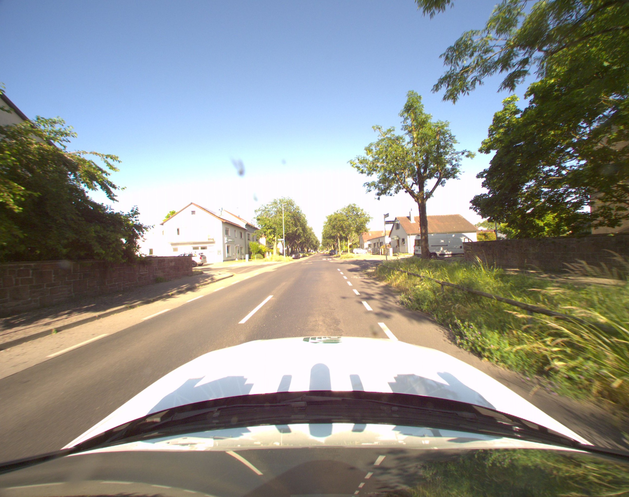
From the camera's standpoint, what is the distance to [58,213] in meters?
6.88

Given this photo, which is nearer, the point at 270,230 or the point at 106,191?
the point at 106,191

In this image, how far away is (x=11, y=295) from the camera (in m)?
6.47

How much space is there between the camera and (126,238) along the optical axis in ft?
26.6

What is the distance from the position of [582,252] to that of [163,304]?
14895 millimetres

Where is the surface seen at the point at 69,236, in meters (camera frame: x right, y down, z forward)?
(-7.55, -0.32, 7.13)

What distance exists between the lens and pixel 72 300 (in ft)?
26.4

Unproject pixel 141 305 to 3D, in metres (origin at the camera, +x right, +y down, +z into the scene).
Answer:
(-5.87, 1.91, 7.80)

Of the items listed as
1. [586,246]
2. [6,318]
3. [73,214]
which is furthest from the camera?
[586,246]

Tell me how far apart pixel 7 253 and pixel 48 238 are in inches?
44.0

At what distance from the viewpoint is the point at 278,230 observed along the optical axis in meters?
38.4

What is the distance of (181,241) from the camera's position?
33903 mm

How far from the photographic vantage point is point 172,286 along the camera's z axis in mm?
11063

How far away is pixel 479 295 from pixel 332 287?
5235 mm

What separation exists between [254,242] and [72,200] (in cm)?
4089

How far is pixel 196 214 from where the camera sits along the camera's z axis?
114ft

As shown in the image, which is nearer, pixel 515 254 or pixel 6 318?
pixel 6 318

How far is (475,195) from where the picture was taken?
13.1 m

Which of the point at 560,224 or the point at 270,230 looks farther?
the point at 270,230

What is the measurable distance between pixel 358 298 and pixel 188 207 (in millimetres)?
35234

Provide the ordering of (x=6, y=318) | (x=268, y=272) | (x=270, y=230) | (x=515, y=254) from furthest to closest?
(x=270, y=230) → (x=268, y=272) → (x=515, y=254) → (x=6, y=318)

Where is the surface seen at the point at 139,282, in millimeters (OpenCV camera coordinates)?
(-8438, 1639, 11055)

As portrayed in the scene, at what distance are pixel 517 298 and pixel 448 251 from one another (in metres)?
19.3
